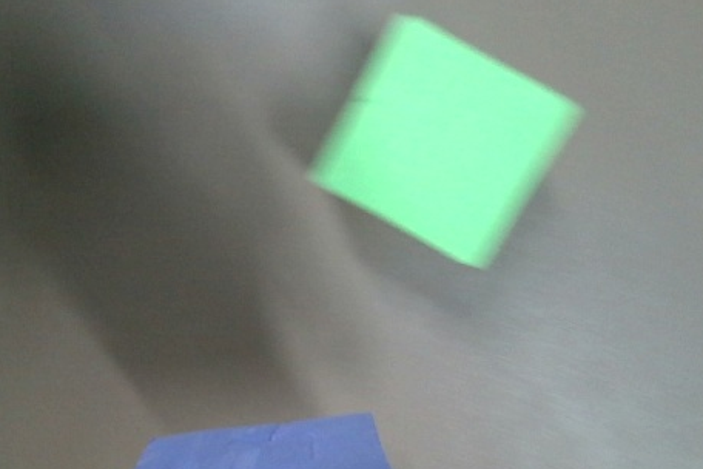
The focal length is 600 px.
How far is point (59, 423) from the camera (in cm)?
27.8
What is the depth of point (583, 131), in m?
0.242
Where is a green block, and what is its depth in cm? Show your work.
Pixel: (446, 136)
Edge pixels: (399, 226), (491, 58)
Apparent span = √((491 - 399)² + (226 - 58)²) = 192 px
Actual span ≈ 5.9 cm
Depth = focal length · actual span / apparent span = 600 · 5.9 / 192 = 18.4 cm
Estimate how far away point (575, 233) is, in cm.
24.8
